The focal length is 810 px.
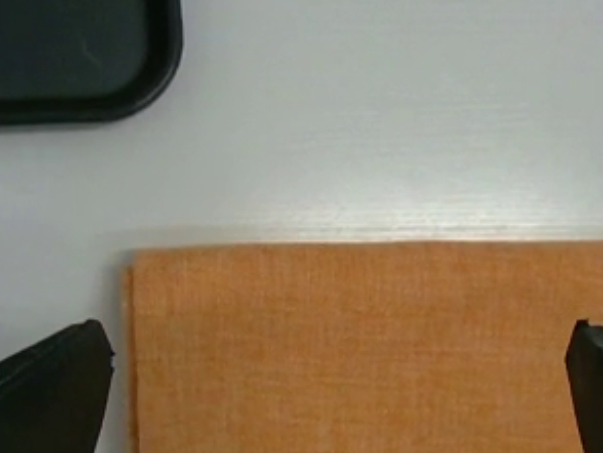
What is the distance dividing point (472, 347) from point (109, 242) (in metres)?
0.175

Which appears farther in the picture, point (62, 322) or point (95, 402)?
point (62, 322)

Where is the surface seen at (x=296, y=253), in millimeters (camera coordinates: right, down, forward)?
(-2, 12, 362)

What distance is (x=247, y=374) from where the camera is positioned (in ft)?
1.182

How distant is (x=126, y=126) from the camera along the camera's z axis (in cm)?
37.6

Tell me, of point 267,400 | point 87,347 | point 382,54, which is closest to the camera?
point 87,347

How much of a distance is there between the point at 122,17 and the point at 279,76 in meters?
0.077

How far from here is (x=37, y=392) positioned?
121mm

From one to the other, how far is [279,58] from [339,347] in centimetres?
14.0

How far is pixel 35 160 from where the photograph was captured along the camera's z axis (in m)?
0.369

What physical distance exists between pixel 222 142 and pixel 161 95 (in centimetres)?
3.5

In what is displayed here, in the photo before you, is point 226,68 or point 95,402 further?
point 226,68

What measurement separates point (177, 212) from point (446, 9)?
0.168 metres

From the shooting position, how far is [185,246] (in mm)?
375

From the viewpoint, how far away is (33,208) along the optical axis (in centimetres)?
36.7

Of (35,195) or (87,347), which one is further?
(35,195)

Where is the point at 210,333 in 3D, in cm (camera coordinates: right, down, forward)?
(-3.9, 4.6, 35.4)

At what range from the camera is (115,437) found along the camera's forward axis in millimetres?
365

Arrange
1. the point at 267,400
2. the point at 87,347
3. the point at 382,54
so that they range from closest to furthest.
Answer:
the point at 87,347 < the point at 267,400 < the point at 382,54

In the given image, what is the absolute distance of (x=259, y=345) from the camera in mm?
360

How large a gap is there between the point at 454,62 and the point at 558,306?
0.434 feet

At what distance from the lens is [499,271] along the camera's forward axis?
1.229ft

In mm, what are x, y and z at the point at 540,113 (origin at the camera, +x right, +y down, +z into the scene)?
(123, -58, 406)
